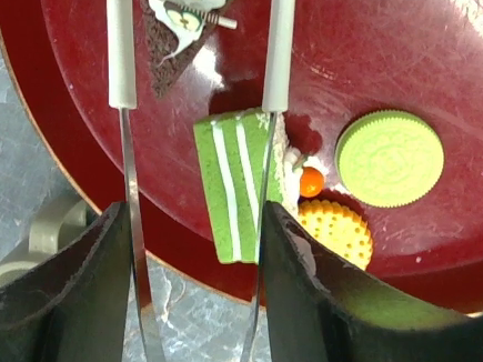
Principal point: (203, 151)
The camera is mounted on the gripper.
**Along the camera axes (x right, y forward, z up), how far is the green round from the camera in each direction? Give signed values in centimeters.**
(8.1, 20.7, 0.1)

